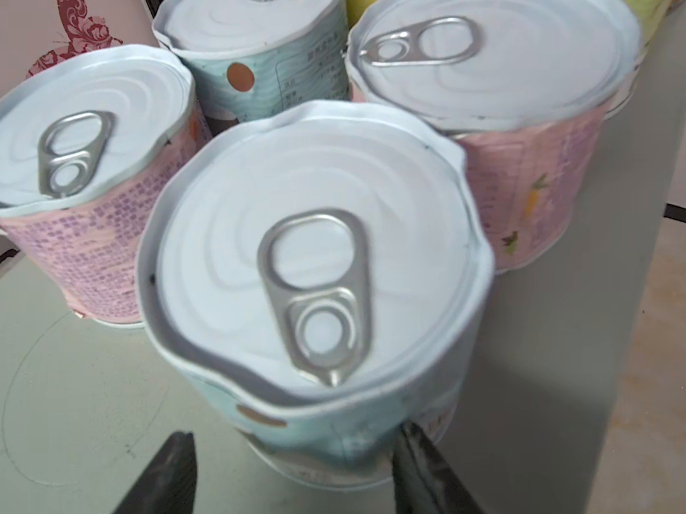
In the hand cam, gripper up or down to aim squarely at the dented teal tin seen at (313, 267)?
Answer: up
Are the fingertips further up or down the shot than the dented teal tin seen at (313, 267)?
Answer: down
